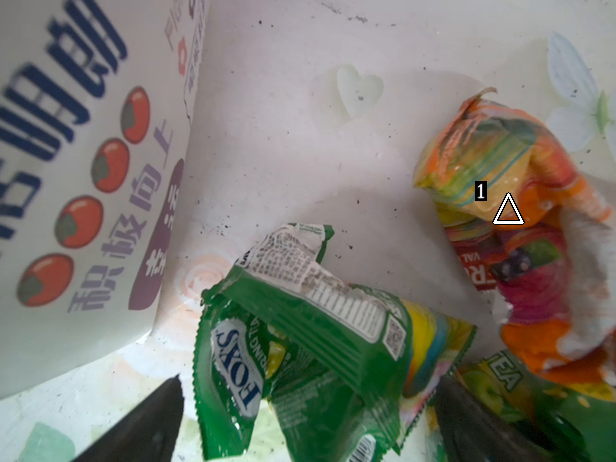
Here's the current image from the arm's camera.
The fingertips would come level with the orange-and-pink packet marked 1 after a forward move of four centimetres.
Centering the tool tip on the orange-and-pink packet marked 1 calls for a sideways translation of eight centimetres to the right.
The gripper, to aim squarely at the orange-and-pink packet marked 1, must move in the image up.
